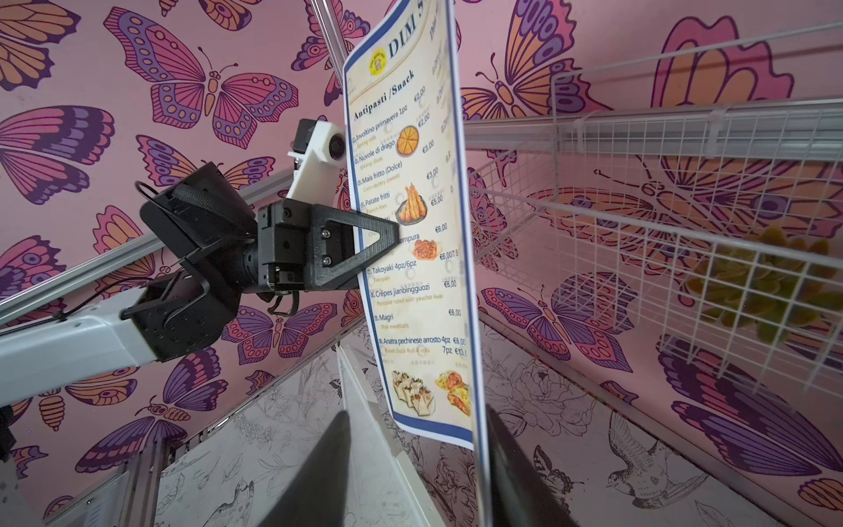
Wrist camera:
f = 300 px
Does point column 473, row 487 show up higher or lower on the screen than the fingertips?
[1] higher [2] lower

[2] lower

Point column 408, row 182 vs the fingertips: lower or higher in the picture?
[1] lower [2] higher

[2] higher

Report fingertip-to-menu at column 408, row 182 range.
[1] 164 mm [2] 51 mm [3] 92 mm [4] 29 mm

[1] 164 mm

